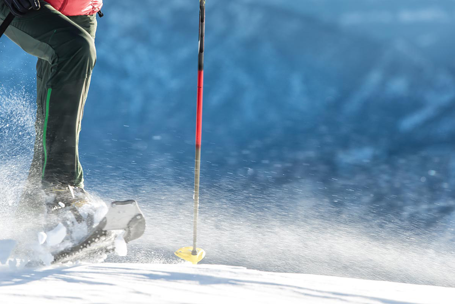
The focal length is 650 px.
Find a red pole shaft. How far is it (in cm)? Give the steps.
Position in the image: (200, 108)
Endpoints: (198, 146), (200, 70)
Apparent size = √((200 − 198)² + (146 − 70)²) = 76 px
Physical size ≈ 27.1 cm
Distance from the camera = focal length × physical size ÷ apparent size = 650 × 27.1 ÷ 76 = 231.8 cm
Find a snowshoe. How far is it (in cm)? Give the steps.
Position in the image: (107, 234)
Endpoints: (54, 262), (141, 212)
Apparent size = √((141 − 54)² + (262 − 212)²) = 100 px
Physical size ≈ 31.4 cm
Distance from the camera = focal length × physical size ÷ apparent size = 650 × 31.4 ÷ 100 = 204.1 cm
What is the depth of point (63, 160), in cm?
207.8
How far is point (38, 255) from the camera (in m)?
1.938
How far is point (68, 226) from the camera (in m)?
2.006
